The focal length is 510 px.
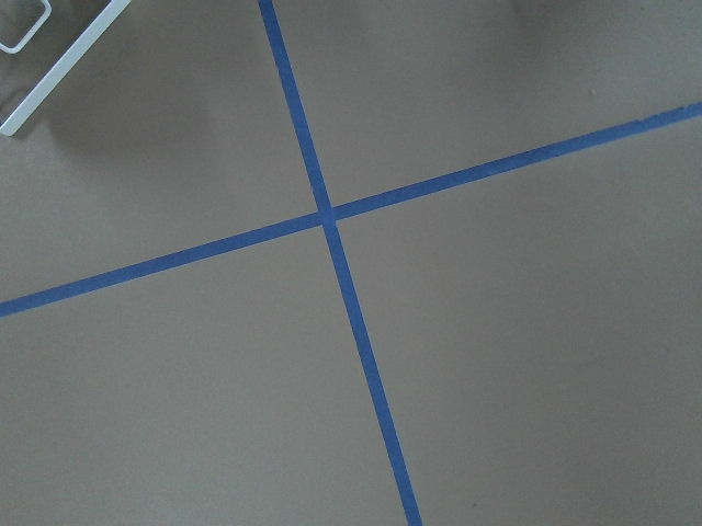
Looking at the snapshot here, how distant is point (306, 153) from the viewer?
1.217 ft

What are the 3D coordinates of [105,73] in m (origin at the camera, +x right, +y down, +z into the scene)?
(-0.179, -0.140, 0.372)

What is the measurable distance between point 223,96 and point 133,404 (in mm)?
235

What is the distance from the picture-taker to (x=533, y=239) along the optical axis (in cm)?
37.0

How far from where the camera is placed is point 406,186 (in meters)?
0.370

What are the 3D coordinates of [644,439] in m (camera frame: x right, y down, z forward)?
(0.213, 0.127, 0.371)

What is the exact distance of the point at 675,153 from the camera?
368mm

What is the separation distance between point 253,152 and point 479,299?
0.643ft

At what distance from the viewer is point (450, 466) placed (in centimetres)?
37.2

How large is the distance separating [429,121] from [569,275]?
0.151 meters

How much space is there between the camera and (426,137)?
37.0cm

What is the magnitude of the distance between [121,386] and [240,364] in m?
0.090

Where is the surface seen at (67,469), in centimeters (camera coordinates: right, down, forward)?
(-21.0, 15.1, 37.5)

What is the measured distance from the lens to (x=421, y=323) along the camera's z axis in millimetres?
371

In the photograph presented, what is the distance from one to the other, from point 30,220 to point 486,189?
33.4cm

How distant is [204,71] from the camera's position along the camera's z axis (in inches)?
14.61

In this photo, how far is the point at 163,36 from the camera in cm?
37.1
